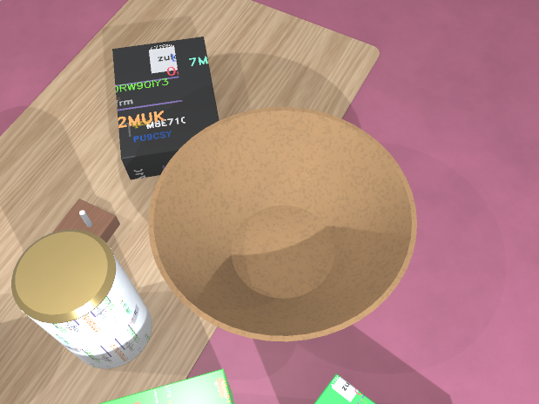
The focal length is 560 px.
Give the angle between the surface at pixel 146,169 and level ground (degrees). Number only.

90

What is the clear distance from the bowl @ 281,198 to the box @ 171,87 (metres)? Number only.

0.028

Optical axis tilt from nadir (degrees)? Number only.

31

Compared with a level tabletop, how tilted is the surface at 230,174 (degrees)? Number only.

51

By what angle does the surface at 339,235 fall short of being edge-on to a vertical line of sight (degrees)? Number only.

40

